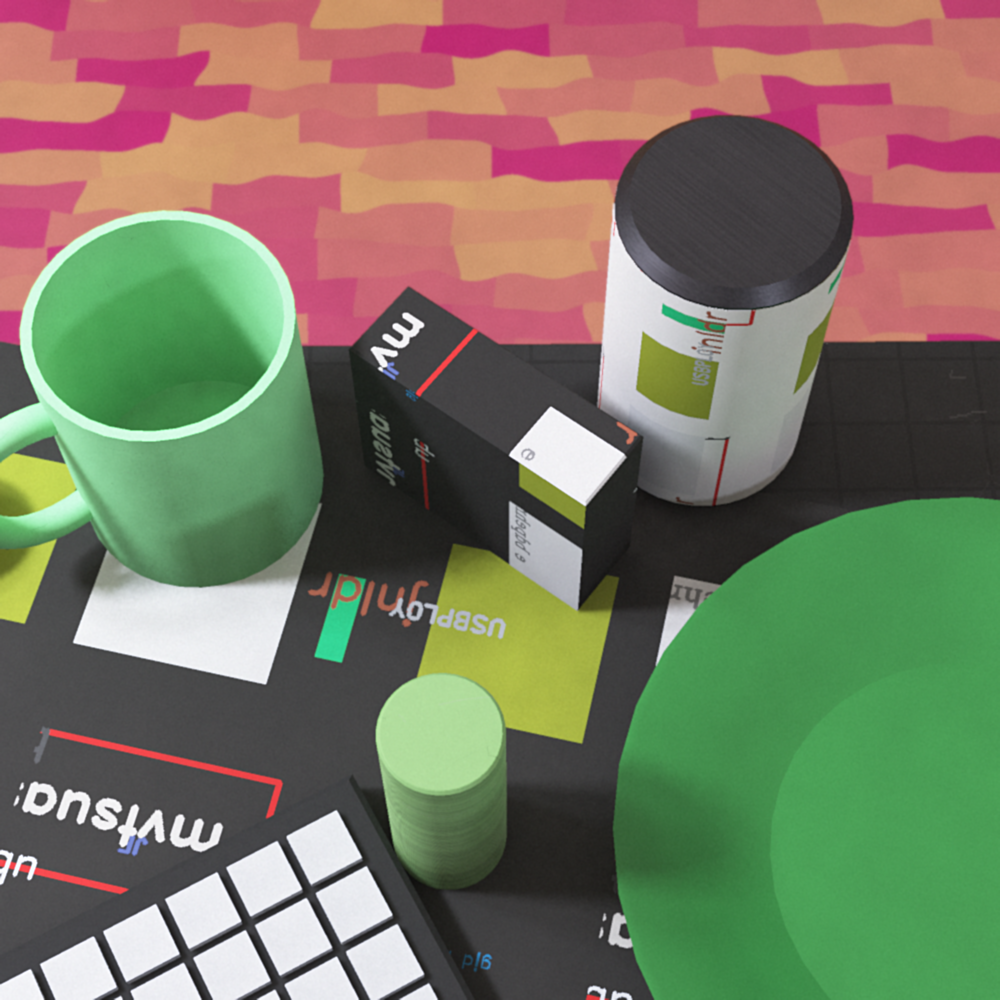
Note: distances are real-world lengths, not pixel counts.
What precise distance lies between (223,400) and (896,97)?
104.8 cm

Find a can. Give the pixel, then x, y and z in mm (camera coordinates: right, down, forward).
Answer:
[720, 301], at (59, -53, 510)

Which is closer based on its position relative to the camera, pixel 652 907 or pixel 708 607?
pixel 652 907

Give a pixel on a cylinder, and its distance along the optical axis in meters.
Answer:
(444,778), 0.484 meters

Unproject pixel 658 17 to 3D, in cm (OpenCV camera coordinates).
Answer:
(13.2, -40.2, 158.9)

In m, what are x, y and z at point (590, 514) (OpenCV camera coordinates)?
(0.026, 0.004, 0.545)

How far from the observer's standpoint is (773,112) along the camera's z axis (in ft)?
5.056

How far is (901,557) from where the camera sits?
587mm

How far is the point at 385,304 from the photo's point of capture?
1.456 metres

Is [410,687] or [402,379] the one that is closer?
[410,687]

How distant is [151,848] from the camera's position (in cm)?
56.3

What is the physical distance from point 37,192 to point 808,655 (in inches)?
42.26

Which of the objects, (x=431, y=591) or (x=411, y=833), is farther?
(x=431, y=591)

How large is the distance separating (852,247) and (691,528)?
915mm

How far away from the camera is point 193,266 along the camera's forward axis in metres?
0.576

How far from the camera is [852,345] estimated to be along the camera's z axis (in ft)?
2.116

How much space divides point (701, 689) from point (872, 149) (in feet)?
3.417

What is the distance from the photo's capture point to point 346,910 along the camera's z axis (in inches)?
21.14

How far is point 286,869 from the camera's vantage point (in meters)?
0.543
